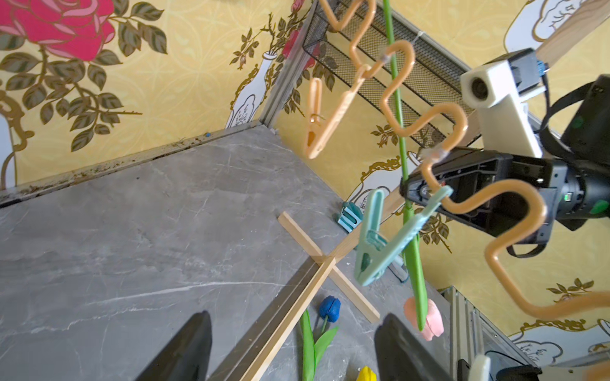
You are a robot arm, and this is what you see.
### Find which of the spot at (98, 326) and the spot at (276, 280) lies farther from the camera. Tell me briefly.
It's the spot at (276, 280).

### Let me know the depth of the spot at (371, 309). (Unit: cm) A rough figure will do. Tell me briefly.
Depth: 52 centimeters.

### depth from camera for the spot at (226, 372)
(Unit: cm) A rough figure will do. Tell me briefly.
Its depth is about 34 centimeters.

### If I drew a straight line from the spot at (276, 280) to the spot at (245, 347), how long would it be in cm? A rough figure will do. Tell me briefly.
Straight line: 12 centimeters.

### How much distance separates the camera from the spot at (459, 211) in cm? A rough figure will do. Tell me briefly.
20 centimeters or so.

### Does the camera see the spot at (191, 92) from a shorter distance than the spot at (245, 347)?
No.

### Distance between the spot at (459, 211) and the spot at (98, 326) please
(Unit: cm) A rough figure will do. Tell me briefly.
My estimate is 40 centimeters.

